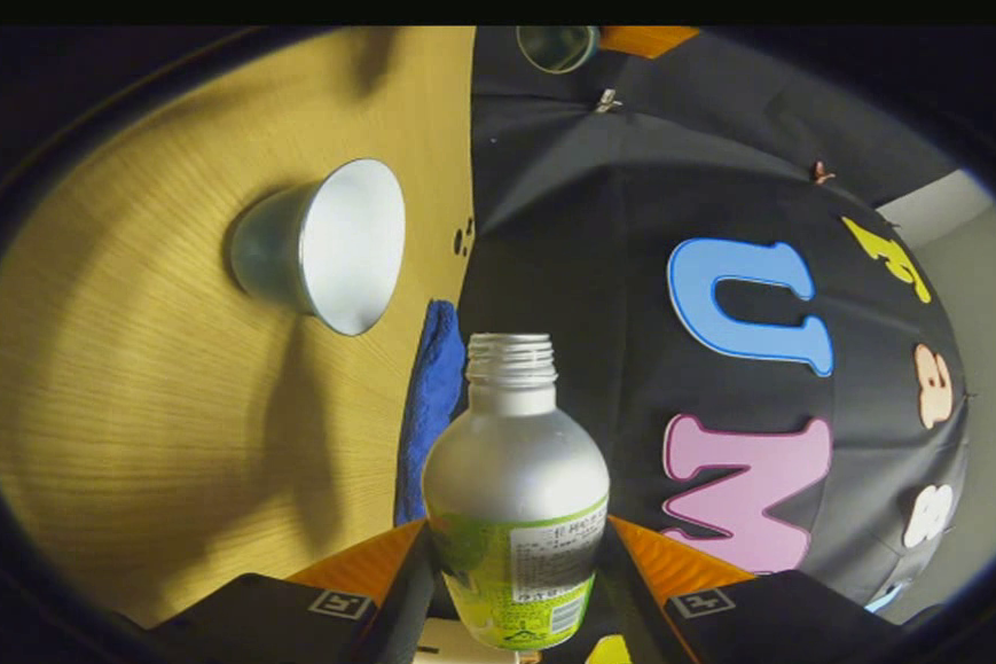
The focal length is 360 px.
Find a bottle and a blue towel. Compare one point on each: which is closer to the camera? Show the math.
Bottle: pixel (512, 467), depth ≈ 9.5 cm
Blue towel: pixel (437, 375), depth ≈ 43.5 cm
Compare the depths: 9.5 < 43.5
Closer to the camera: bottle
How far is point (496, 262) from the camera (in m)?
0.50
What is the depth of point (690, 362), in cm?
47.5
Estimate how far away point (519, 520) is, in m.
0.09
